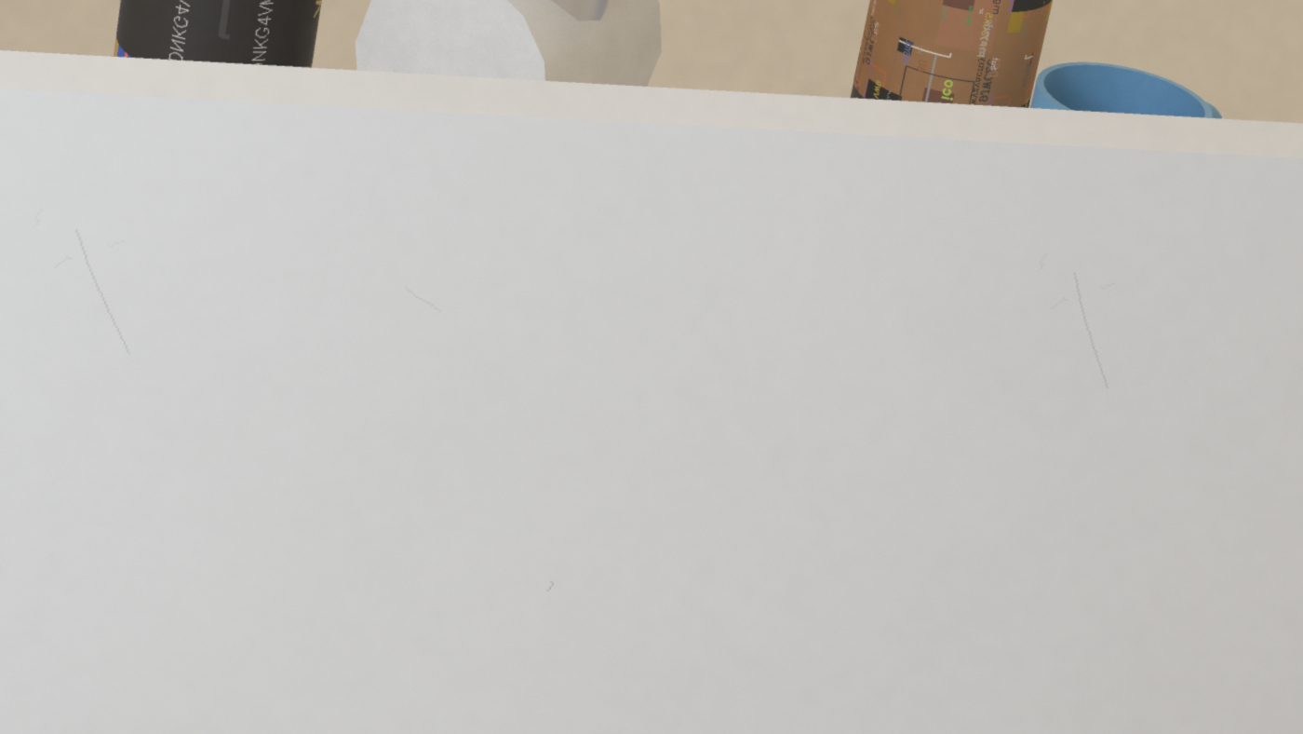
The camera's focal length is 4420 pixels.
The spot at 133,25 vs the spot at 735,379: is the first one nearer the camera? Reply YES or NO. NO
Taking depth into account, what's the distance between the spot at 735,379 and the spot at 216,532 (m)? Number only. 0.12
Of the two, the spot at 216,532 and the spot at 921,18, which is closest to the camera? spot at 216,532
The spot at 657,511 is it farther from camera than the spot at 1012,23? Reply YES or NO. NO
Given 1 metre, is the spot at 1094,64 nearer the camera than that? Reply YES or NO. NO
